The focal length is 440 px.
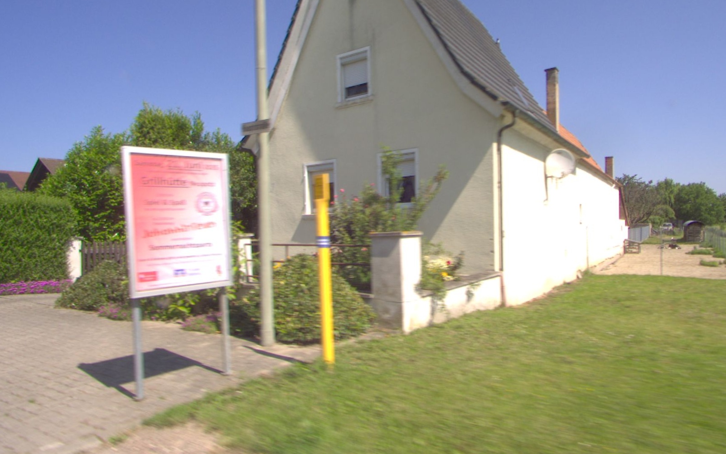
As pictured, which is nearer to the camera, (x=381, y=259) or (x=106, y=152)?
(x=381, y=259)

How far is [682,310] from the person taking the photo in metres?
9.42

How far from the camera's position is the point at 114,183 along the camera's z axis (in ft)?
49.6

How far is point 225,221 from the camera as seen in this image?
4.55 metres

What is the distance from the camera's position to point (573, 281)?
52.1ft

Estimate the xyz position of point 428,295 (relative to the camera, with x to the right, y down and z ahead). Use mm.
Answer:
(1033, 1015, 6859)

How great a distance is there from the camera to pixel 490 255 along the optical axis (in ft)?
32.1

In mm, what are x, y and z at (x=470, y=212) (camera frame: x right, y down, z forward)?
(2458, -304, 10043)

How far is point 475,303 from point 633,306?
4.20 m

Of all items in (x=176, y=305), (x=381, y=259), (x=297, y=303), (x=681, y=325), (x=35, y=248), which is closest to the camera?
(x=297, y=303)

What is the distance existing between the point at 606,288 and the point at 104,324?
1281 cm

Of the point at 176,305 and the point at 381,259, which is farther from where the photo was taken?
the point at 176,305

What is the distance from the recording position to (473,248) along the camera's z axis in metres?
10.0

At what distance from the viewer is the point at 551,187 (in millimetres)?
13645

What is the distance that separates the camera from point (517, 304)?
1037 cm

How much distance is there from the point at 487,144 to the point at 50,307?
31.1ft

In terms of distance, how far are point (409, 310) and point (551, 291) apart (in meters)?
8.49

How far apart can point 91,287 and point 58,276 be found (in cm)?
487

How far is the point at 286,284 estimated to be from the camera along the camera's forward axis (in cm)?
625

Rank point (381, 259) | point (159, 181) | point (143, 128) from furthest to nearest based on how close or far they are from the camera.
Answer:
point (143, 128) > point (381, 259) > point (159, 181)

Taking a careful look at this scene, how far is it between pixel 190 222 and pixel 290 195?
30.2 ft

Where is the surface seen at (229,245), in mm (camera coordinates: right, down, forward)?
(-1329, 181, 4518)

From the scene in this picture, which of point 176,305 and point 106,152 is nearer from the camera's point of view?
point 176,305
